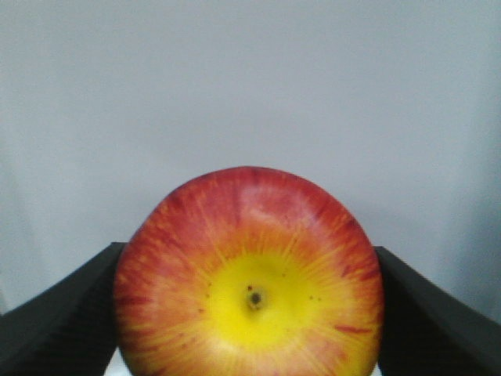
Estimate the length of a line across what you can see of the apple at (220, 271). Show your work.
True size ~ 6.5 cm
Endpoints: (117, 271), (379, 271)
Apparent size = 379 - 117 = 262 px
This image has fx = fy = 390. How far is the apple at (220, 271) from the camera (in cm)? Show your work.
Depth = focal length * true size / apparent size = 390 * 6.5 / 262 = 9.7 cm
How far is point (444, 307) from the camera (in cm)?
8.5
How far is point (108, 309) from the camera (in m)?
0.10
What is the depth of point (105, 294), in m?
0.10
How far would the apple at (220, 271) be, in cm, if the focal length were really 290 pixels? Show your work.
Depth = focal length * true size / apparent size = 290 * 6.5 / 262 = 7.2 cm
